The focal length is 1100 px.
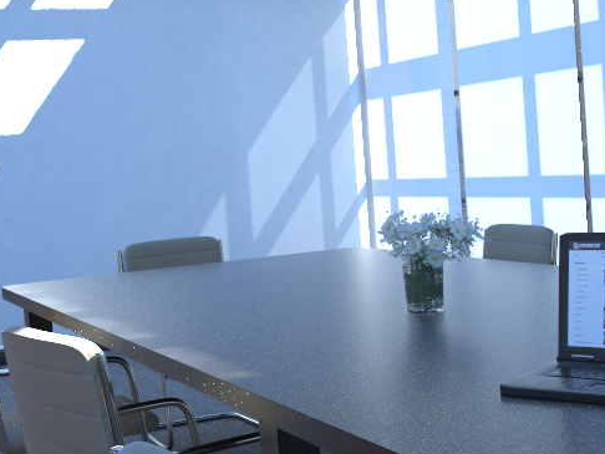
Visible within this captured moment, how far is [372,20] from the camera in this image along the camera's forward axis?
27.7 ft

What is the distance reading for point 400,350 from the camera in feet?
8.77

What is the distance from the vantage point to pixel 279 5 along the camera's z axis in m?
8.41

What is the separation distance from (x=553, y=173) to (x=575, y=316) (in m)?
4.49

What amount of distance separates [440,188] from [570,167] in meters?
1.42

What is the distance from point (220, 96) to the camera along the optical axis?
27.0ft

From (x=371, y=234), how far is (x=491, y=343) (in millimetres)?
6147

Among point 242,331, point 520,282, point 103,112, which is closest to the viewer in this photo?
point 242,331

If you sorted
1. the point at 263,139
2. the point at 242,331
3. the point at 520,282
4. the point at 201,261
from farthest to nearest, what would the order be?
the point at 263,139 > the point at 201,261 > the point at 520,282 > the point at 242,331

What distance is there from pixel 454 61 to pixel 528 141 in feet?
5.89

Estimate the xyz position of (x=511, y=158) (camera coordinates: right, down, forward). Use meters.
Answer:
(1.33, -0.44, 7.05)

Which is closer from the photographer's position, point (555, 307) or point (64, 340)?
point (64, 340)

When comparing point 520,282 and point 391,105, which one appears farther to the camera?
point 391,105

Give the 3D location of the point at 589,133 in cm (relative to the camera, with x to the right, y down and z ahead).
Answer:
(165, -54, 637)

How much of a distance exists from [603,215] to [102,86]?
3601 millimetres

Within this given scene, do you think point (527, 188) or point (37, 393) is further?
point (527, 188)

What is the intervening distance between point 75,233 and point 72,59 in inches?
48.6

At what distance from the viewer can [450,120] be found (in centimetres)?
763

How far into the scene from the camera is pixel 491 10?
23.3 ft

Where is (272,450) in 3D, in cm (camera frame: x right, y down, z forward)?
(-7, 49, 245)

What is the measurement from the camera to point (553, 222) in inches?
265

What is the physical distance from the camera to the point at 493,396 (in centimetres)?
213

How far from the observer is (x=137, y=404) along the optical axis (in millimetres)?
3052
